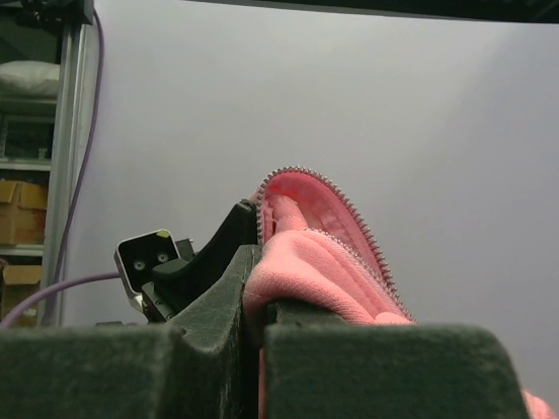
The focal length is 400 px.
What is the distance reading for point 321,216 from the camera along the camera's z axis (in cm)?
18.1

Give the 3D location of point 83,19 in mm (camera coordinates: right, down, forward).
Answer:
(-321, -311, 645)

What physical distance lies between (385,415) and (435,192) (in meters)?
0.709

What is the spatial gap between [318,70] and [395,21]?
170 millimetres

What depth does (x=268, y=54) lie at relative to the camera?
68.9 centimetres

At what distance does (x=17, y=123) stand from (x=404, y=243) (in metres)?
2.607

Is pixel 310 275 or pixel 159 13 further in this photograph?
pixel 159 13

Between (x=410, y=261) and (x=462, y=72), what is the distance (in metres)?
0.353

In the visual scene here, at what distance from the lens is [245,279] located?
10.7cm

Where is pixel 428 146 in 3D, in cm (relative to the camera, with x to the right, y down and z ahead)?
(26.2, -11.1, 69.0)

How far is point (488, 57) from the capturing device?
70.4 centimetres

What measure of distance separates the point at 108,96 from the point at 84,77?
0.047m

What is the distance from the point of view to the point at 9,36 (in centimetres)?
253.5

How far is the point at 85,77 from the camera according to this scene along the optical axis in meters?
0.658

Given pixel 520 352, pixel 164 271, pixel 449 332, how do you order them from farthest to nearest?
pixel 520 352 > pixel 164 271 > pixel 449 332

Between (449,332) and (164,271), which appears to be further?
(164,271)

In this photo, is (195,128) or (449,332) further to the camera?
(195,128)

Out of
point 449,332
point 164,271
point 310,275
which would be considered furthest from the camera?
point 164,271

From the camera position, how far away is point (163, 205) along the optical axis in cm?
66.4

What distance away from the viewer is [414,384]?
30 millimetres

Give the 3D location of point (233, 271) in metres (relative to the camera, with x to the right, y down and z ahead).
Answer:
(-0.013, 0.018, 0.114)

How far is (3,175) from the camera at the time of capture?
80.33 inches

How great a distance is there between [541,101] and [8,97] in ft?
7.522
